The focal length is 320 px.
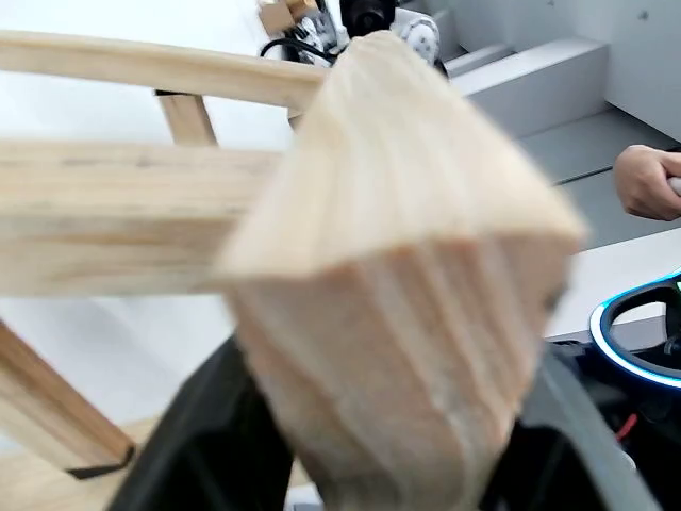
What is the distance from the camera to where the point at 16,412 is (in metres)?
0.10

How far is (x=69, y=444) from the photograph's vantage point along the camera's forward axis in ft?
0.37

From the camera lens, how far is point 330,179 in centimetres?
6.1

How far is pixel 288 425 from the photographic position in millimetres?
62

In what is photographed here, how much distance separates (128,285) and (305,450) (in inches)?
1.91

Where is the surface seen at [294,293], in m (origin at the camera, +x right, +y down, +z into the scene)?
(-0.009, 0.003, 0.051)

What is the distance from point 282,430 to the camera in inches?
2.47

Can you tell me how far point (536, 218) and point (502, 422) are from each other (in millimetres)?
37

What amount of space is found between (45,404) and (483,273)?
13.6 centimetres

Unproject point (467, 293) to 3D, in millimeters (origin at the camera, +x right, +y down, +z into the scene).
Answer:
(18, 3, 52)

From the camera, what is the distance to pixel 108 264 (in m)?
0.06

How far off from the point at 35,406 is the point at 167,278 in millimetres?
82

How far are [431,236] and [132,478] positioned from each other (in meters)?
0.06

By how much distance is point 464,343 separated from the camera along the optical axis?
2.17 inches

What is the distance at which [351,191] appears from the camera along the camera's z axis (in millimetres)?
57

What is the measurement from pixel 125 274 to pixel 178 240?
1.4 cm

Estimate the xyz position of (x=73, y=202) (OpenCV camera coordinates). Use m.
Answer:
(-0.052, -0.013, 0.059)

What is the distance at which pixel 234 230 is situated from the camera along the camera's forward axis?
2.39 inches
